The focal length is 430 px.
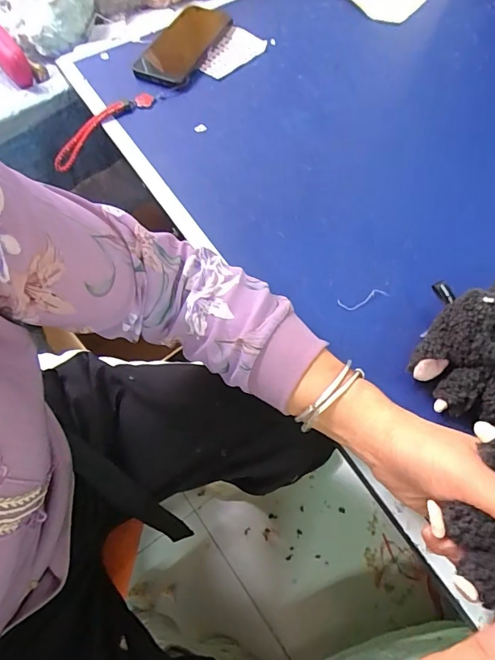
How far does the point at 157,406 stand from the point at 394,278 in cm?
28.1

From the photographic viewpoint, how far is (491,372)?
347 millimetres

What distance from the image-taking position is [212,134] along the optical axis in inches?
21.56

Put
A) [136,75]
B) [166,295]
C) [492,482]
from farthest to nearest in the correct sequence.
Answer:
1. [136,75]
2. [166,295]
3. [492,482]

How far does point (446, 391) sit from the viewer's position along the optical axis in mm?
356

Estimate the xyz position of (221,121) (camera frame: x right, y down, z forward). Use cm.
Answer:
(-3.3, -26.3, 55.5)

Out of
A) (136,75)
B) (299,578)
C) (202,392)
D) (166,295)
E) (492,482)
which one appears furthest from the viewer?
(299,578)

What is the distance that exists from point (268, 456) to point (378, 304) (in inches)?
7.68

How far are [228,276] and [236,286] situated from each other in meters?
0.012

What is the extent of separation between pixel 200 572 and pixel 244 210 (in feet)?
2.193

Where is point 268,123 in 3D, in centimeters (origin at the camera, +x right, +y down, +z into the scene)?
(2.6, -25.7, 54.8)

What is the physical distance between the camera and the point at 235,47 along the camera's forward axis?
0.614 metres

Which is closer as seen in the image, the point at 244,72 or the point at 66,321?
the point at 66,321

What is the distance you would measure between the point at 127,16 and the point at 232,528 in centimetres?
88.7

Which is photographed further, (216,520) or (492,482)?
(216,520)

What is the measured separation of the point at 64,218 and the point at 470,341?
31.9 cm

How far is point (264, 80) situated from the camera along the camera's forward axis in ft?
1.936

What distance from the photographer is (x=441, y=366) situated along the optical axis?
0.369 meters

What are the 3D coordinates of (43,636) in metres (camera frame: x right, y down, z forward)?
(-0.193, 0.291, 0.398)

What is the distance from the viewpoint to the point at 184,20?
2.470 ft

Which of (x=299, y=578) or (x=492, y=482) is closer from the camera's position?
(x=492, y=482)

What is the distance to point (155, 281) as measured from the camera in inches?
13.86

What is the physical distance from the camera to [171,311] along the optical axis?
365 millimetres
